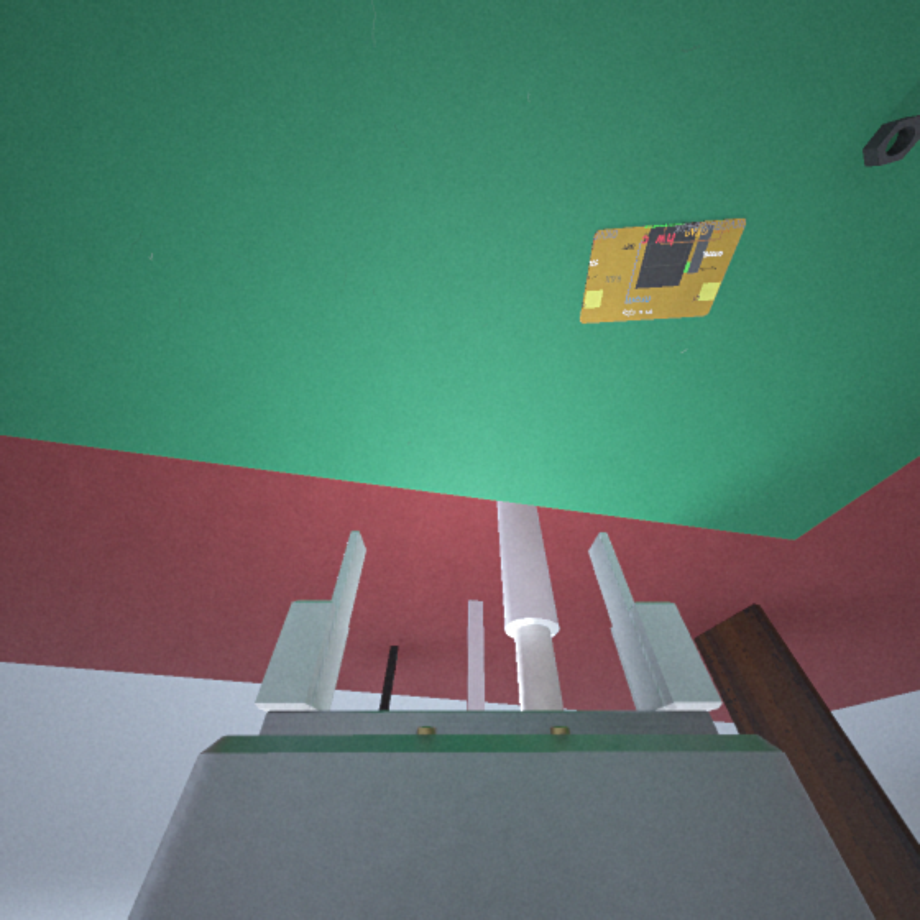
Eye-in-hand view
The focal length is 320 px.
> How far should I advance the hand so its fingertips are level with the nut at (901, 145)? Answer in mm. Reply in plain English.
The approach-axis offset between the TCP and the nut at (901, 145) is 149 mm.
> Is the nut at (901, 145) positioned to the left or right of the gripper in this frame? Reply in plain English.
Relative to the gripper, the nut at (901, 145) is on the right.
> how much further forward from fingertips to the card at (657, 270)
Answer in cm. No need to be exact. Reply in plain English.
Ignoring sideways offset, the card at (657, 270) is ahead of the fingertips along the tool axis by 15 cm.
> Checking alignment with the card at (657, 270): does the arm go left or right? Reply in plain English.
To line up with the card at (657, 270), the gripper must shift right.
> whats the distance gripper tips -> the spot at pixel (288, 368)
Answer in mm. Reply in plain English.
From the end effector fingertips to the spot at pixel (288, 368) it is 219 mm.
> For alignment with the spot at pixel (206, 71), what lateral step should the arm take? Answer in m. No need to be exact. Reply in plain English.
The lateral move that lines the hand up with the spot at pixel (206, 71) is 0.13 m to the left.
